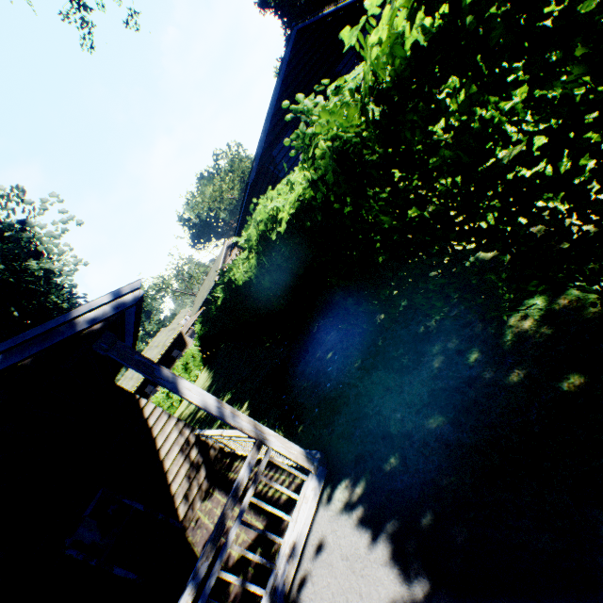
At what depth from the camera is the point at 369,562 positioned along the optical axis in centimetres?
306

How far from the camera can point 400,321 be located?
5.16 metres

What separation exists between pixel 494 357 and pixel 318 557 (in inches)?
123

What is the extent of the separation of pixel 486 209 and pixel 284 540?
4.44 metres

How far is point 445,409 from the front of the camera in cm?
341

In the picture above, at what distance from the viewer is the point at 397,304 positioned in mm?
5117

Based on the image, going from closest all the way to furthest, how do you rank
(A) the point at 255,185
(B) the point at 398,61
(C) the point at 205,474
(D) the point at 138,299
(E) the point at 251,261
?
1. (B) the point at 398,61
2. (D) the point at 138,299
3. (E) the point at 251,261
4. (C) the point at 205,474
5. (A) the point at 255,185

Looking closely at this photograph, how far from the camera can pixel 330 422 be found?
17.1 feet

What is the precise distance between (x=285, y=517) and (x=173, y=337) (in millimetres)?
36857

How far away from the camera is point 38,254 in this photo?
20.4m

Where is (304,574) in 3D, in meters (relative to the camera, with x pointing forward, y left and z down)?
(3.66, -0.04, 3.31)

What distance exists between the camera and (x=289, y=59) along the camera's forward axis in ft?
41.7

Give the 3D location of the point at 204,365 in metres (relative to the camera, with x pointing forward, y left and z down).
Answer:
(29.42, 9.42, 6.21)

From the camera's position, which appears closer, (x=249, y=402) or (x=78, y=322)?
(x=78, y=322)

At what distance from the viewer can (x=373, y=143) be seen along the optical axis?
7.70 ft

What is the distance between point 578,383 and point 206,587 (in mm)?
4293

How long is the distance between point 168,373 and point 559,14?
174 inches

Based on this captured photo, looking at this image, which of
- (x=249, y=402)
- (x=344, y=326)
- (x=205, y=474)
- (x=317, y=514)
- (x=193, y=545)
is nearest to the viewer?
(x=317, y=514)

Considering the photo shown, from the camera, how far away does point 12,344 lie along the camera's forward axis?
2795 mm

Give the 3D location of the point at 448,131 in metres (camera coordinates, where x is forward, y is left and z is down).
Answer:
(1.90, -0.93, -1.07)

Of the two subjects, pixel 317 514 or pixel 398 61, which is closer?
pixel 398 61

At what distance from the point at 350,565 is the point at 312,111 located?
15.0 feet

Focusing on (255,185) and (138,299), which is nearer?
(138,299)
